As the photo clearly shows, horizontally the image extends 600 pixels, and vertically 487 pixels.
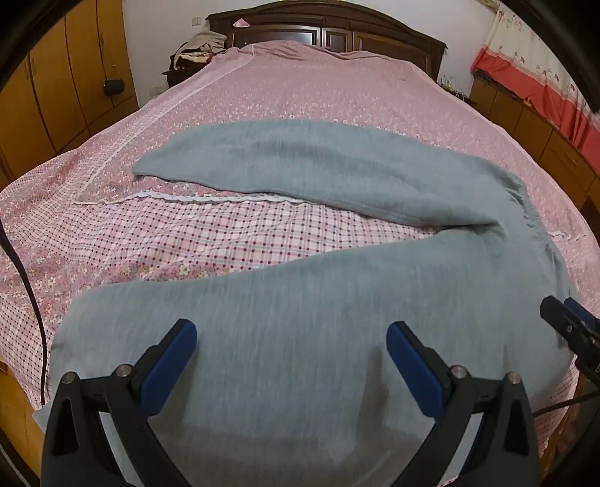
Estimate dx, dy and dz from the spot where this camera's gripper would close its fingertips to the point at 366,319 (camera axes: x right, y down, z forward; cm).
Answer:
(4.6, 0.4, 0.0)

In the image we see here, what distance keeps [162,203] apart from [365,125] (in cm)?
31.6

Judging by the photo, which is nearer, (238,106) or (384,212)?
(384,212)

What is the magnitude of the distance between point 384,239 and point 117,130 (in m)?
0.578

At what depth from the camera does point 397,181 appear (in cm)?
21.8

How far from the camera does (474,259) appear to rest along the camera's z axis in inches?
6.06

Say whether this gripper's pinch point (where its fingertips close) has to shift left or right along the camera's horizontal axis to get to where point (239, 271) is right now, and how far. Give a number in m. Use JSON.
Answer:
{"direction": "left", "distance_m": 0.035}

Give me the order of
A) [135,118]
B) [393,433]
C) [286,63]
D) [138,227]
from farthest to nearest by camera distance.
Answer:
[286,63]
[135,118]
[138,227]
[393,433]

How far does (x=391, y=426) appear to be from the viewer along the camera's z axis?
94 mm

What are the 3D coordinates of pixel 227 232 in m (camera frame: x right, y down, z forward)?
(-0.052, -0.019, 0.180)

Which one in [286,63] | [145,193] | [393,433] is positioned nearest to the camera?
[393,433]

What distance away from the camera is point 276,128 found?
0.295 meters

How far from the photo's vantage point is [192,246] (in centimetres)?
17.0

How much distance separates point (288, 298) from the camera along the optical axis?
138mm

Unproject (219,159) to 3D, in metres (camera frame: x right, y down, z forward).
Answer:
(-0.084, -0.114, 0.246)

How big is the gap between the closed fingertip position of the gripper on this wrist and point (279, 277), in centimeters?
2.7

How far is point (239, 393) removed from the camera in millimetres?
107

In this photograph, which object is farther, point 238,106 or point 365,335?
point 238,106

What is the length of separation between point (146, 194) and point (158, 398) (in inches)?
8.50

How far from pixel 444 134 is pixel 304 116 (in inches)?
11.50

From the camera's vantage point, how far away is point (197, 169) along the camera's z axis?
234 millimetres

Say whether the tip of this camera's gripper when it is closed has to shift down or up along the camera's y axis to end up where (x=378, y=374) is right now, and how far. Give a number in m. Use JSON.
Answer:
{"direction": "down", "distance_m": 0.033}

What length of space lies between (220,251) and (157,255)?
0.055m

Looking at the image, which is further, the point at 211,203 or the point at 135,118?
the point at 135,118

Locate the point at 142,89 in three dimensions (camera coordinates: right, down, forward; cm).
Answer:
(-151.5, -170.4, 150.8)

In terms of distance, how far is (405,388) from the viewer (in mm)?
107

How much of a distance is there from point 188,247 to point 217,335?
3.12 inches
